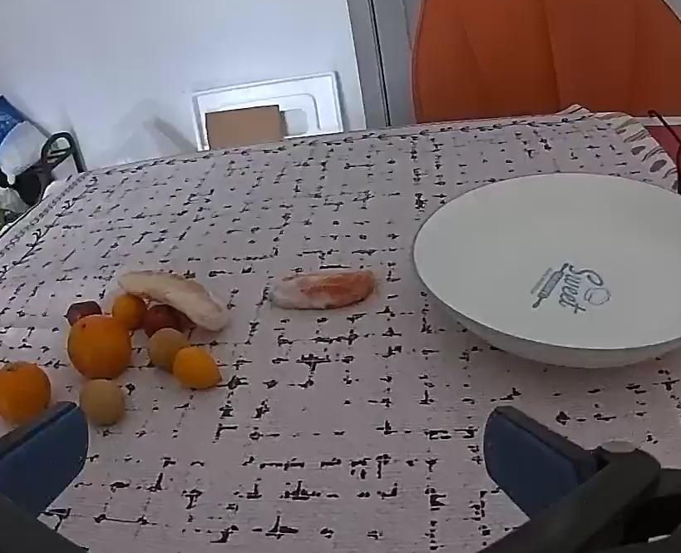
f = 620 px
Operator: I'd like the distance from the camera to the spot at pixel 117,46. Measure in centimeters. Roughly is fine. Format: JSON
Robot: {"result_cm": 183}
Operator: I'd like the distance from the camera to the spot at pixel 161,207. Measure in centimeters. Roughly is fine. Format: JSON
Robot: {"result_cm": 59}
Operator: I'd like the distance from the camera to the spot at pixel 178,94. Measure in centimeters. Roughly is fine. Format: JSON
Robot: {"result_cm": 190}
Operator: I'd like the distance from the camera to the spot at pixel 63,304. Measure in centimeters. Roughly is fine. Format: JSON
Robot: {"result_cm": 45}
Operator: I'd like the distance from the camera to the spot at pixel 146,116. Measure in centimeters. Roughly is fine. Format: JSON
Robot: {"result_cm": 195}
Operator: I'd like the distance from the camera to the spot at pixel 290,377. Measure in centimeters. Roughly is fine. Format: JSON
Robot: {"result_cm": 35}
